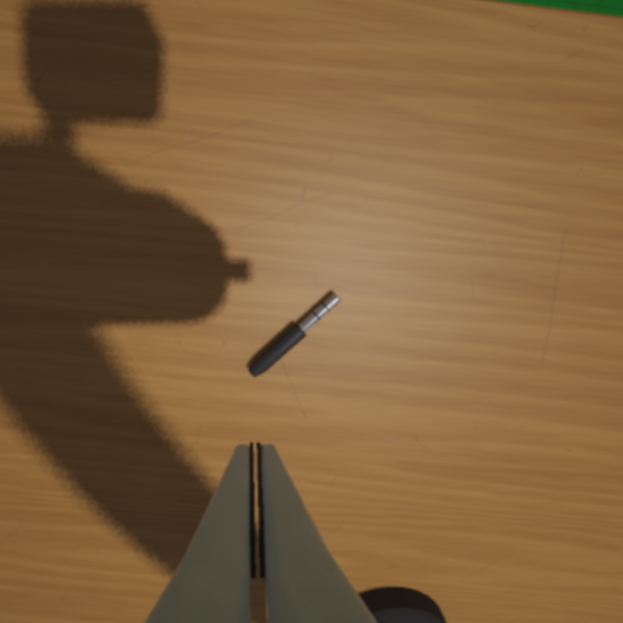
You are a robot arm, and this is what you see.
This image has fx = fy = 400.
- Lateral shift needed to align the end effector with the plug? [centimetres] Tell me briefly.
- Maybe 2.3 cm to the right.
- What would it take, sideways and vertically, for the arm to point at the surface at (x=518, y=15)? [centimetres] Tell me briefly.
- Shift it 13.3 cm to the right and 16.6 cm up.
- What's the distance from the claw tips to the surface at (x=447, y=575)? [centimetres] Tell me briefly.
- The fingertips are 28.0 cm from the surface at (x=447, y=575).
